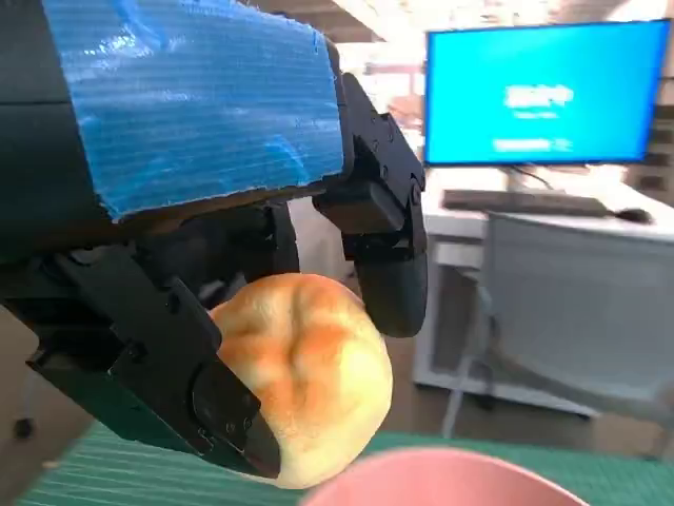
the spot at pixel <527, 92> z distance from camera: 1042mm.
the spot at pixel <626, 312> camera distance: 832mm.
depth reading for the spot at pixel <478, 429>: 1418mm.
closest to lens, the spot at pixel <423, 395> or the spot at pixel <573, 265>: The spot at pixel <573, 265>.
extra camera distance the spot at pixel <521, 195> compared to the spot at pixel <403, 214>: 1069mm.
